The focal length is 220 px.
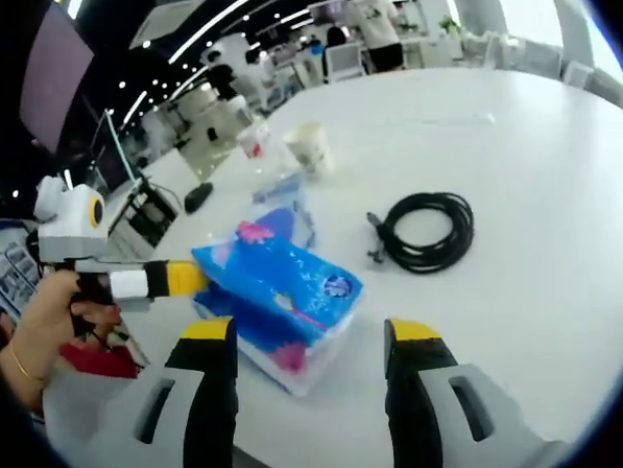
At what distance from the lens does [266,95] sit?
2392 millimetres

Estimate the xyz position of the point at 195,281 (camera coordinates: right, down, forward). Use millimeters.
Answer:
(-95, 40, 163)

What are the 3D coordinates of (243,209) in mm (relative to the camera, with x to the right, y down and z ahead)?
(-124, -44, 391)

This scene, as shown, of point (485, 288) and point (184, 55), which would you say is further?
point (184, 55)

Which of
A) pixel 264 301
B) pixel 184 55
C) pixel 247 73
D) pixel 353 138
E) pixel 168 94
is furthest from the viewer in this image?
pixel 168 94

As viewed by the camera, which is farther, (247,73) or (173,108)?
(173,108)

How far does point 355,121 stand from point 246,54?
278.5 cm

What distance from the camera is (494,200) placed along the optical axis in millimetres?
199

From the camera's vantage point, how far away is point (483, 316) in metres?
0.138

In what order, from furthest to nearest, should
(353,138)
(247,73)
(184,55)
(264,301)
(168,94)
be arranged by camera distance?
(168,94) → (184,55) → (247,73) → (353,138) → (264,301)

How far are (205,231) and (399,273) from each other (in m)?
0.357

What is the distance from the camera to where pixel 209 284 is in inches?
6.95

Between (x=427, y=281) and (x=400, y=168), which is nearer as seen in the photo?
(x=427, y=281)

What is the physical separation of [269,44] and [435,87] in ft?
10.565

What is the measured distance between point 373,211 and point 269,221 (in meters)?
0.145

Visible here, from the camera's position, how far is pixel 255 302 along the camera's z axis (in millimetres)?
148

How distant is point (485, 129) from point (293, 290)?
429 millimetres

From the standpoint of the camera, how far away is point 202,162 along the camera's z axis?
3646 mm

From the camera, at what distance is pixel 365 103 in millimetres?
527

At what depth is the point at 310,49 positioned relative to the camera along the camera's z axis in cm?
288.1

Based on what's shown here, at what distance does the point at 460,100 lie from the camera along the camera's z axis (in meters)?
0.377

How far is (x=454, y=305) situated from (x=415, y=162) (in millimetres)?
221

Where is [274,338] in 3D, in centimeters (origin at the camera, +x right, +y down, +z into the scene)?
(-2.6, 7.6, 14.6)
